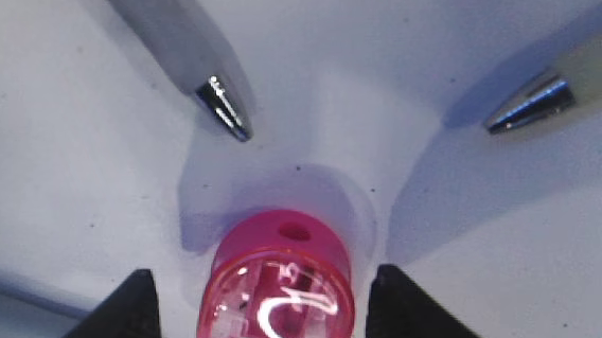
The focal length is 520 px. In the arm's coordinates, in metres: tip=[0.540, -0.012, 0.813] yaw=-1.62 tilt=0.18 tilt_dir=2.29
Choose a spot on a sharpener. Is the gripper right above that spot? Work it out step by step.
Sharpener: at (279, 304)
Going straight down, the gripper lands at: (259, 281)
Gap right in the image ≈ 0.004 m
Gap up in the image ≈ -0.004 m
Image right, in the arm's axes = (cos(yaw), sin(yaw)) = (cos(-1.62), sin(-1.62)) = (-0.049, -0.999)
Image up, in the arm's axes = (-sin(yaw), cos(yaw)) = (0.999, -0.049)
Move = gap right · image right + gap up · image up = 0.004 · (-0.049, -0.999) + (-0.004) · (0.999, -0.049) = (-0.004, -0.004) m
Goal = tip + move = (0.540, -0.012) + (-0.004, -0.004) = (0.536, -0.016) m
Distance to move = √((-0.004)² + (-0.004)²) = 0.006 m
Lined up (within 0.02 m)? 0.006 < 0.02, so yes
